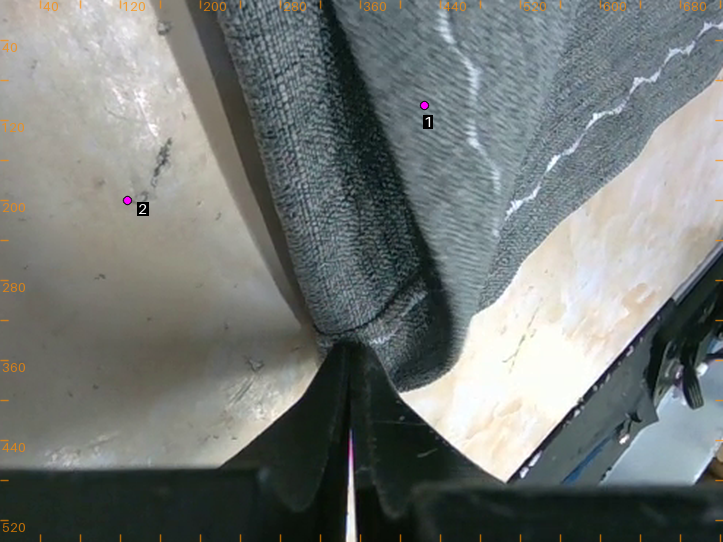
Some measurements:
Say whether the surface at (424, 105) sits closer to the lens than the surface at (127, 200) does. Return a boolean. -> False
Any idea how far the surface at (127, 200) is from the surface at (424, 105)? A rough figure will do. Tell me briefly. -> It comes to 6 centimeters.
